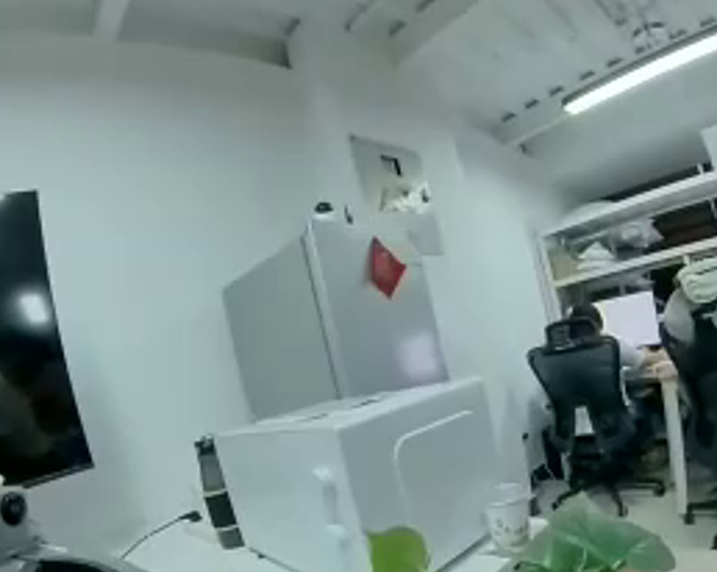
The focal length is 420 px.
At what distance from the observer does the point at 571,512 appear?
278 mm

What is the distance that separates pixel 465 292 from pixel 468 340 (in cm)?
26.1

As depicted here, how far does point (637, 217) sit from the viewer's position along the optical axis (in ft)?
9.96

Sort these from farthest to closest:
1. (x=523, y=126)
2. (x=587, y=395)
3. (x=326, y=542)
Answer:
(x=523, y=126) → (x=587, y=395) → (x=326, y=542)

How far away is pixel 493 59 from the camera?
111.03 inches

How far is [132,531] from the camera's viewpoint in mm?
1071

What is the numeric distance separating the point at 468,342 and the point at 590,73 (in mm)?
2394

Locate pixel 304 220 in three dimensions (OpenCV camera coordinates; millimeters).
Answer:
(-235, -290, 1909)

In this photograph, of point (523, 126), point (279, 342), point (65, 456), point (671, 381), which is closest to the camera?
point (65, 456)

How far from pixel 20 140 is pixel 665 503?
3298 millimetres

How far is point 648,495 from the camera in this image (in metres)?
1.88

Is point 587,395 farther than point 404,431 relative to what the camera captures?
Yes

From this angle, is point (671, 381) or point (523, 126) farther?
point (523, 126)

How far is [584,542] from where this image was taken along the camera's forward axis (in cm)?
22.9

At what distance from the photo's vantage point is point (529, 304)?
2.89 m

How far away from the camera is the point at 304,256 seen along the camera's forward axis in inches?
48.35

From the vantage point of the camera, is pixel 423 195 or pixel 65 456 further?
pixel 423 195

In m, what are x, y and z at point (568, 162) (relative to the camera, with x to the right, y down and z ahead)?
(1.844, -1.191, 3.696)

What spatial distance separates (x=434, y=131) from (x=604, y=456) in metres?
2.08

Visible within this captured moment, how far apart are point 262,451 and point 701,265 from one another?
1601mm

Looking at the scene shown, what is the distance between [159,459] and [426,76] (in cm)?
262.7

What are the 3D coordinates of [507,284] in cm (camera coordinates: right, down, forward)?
(98.3, -3.9, 277.4)

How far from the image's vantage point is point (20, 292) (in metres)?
0.87
